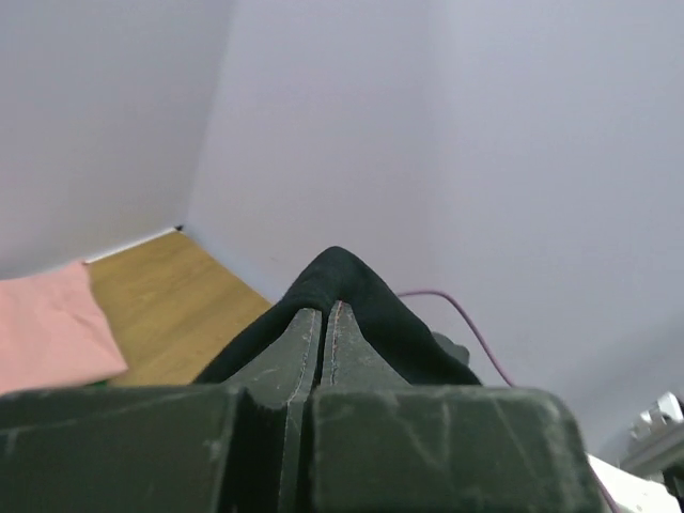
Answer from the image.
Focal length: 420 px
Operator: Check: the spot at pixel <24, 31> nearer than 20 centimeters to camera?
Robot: no
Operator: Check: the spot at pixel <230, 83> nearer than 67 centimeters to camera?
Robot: no
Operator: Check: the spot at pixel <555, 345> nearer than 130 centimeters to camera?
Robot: yes
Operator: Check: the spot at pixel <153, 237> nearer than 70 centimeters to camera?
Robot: no
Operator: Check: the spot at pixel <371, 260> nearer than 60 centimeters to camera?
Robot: no
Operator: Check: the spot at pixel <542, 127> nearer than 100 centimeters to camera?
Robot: yes
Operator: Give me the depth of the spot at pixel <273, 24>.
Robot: The camera's distance to the spot at pixel <273, 24> comes out to 75.7 centimeters.
